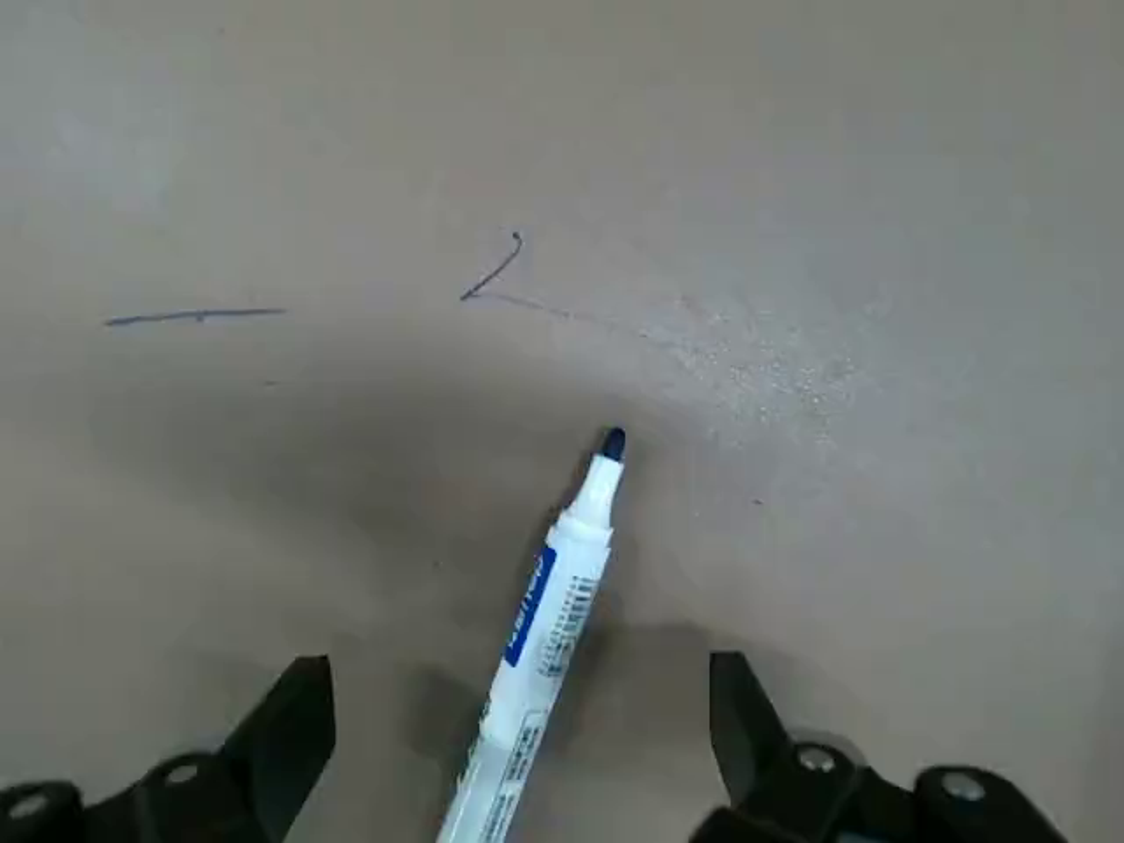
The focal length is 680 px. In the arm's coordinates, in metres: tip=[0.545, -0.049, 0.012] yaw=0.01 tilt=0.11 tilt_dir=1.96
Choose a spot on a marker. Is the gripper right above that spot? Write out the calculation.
Marker: at (543, 613)
Where the gripper would land: (527, 662)
Gap right in the image ≈ 0.004 m
Gap up in the image ≈ 0.012 m
Image right, in the arm's axes = (cos(yaw), sin(yaw)) = (cos(0.01), sin(0.01)) = (1.000, 0.010)
Image up, in the arm's axes = (-sin(yaw), cos(yaw)) = (-0.010, 1.000)
Move = gap right × image right + gap up × image up = 0.004 × (1.000, 0.010) + 0.012 × (-0.010, 1.000) = (0.004, 0.012) m
Target = tip + move = (0.545, -0.049) + (0.004, 0.012) = (0.549, -0.037) m
Length of the move = √(0.004² + 0.012²) = 0.013 m
Lined up (within 0.02 m)? 0.013 < 0.02, so yes
